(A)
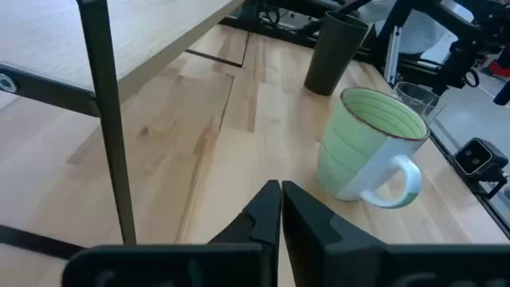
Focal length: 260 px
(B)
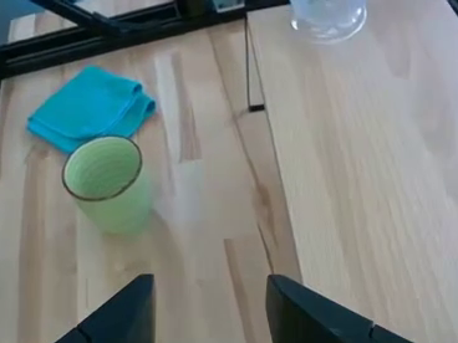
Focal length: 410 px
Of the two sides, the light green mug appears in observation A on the right.
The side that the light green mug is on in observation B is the left.
